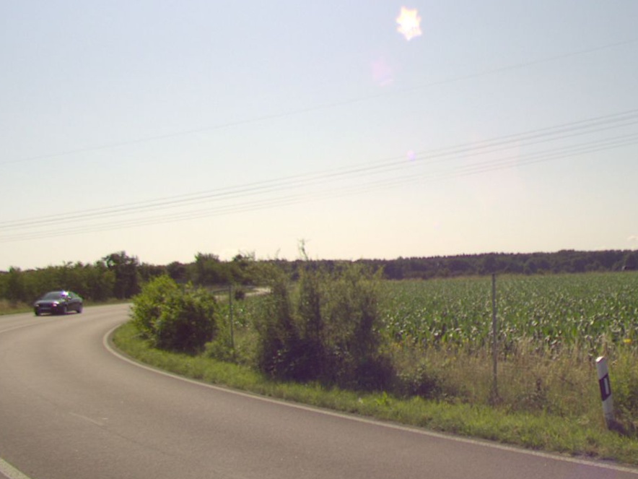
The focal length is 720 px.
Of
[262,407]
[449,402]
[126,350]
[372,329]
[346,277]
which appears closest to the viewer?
[449,402]

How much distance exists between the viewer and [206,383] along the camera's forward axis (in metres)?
15.2

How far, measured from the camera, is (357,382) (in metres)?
12.5

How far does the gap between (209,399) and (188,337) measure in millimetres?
9689

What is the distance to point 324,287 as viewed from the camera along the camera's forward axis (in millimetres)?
14058

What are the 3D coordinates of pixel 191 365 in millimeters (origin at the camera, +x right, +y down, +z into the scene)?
(-2934, 2928, 17860)

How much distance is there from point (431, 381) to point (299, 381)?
3.58 meters

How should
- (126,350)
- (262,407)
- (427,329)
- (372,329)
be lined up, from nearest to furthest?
(262,407)
(372,329)
(427,329)
(126,350)

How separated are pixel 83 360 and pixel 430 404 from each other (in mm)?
13002

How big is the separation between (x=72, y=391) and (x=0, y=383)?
2499 mm

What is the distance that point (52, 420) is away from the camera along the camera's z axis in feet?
33.6

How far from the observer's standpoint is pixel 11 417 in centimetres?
1068

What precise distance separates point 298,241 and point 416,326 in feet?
15.2

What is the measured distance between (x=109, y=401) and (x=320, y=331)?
12.7 feet

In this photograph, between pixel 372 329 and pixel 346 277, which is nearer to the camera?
pixel 372 329

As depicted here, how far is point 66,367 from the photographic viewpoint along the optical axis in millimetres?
18927

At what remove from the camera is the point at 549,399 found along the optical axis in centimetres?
936

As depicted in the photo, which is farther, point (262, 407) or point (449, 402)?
point (262, 407)

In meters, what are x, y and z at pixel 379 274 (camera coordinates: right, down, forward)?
(1.16, 0.64, 13.56)

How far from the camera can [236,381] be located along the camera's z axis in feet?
46.5

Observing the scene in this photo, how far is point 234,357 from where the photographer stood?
18319 mm

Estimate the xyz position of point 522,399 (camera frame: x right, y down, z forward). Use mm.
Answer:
(2866, 2188, 9732)

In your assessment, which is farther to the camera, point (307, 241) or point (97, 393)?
point (307, 241)
